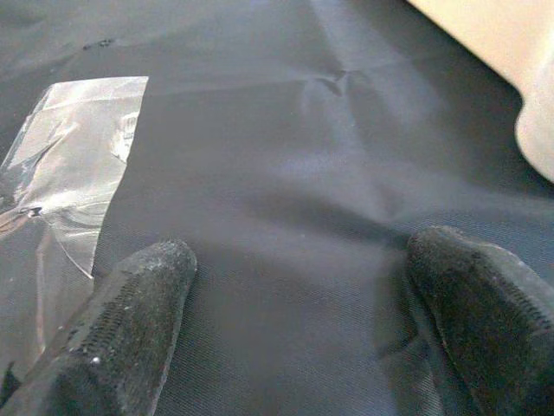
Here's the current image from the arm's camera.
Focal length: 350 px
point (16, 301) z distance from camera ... 10 cm
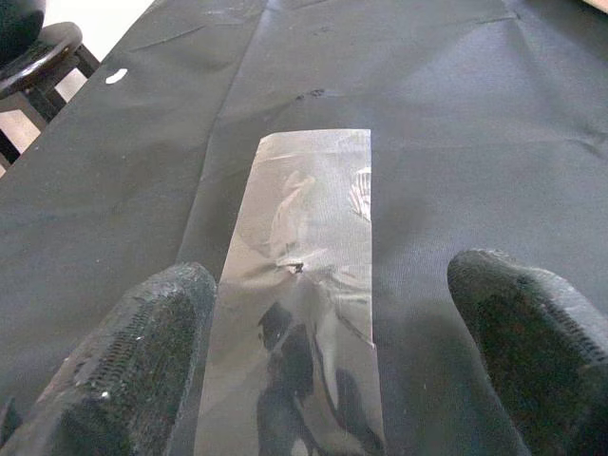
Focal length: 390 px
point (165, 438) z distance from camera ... 7 cm
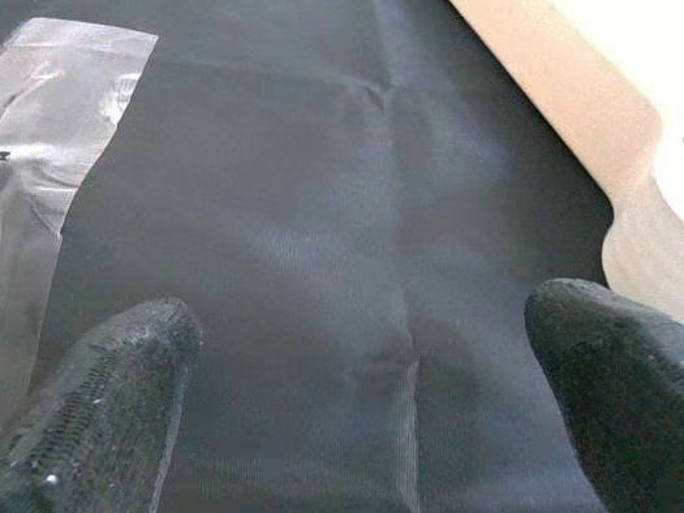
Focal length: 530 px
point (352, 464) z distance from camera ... 11 cm
